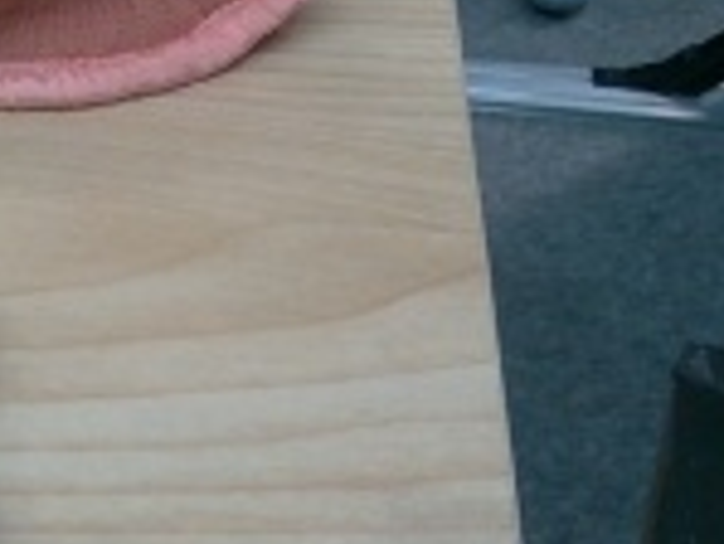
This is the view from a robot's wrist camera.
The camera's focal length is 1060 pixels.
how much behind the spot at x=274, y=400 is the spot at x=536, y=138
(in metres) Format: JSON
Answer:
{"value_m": 1.13}
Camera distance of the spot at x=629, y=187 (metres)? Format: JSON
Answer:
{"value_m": 1.23}
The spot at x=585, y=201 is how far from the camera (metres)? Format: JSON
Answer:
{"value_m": 1.21}
